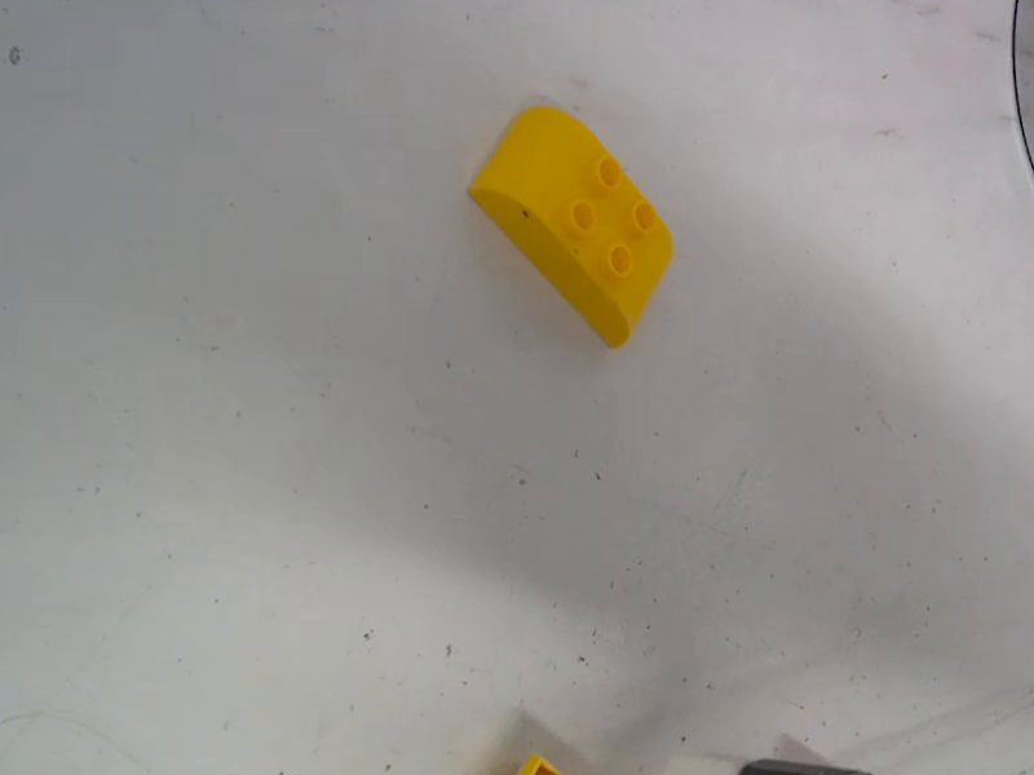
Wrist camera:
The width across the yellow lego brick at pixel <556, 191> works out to 3.7 centimeters.
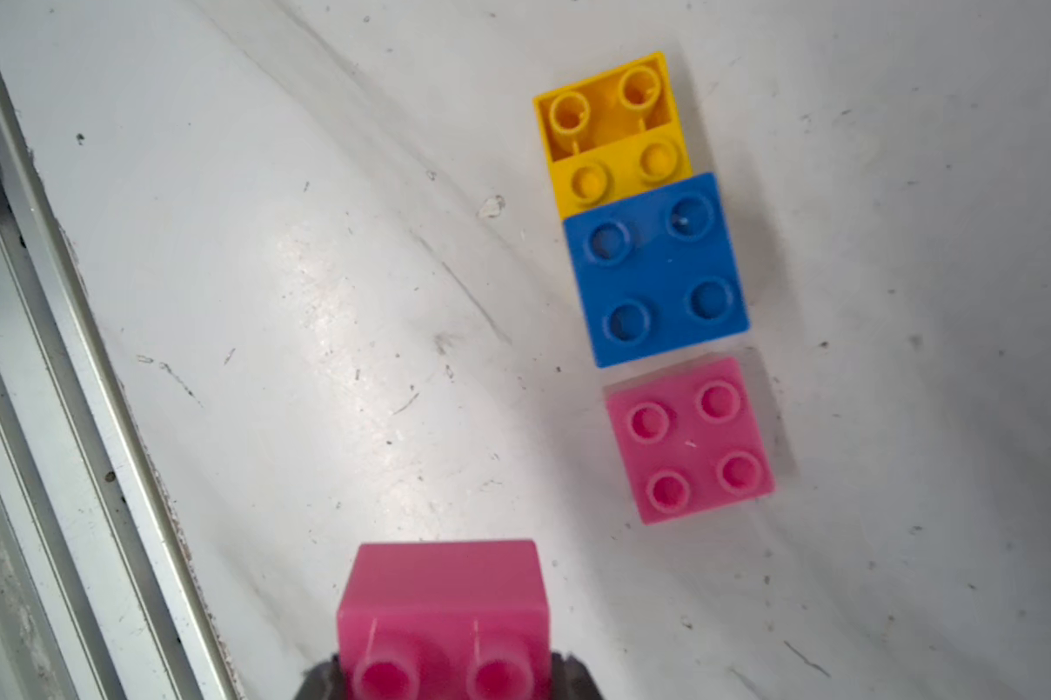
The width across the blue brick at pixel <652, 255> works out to 3.0 centimeters.
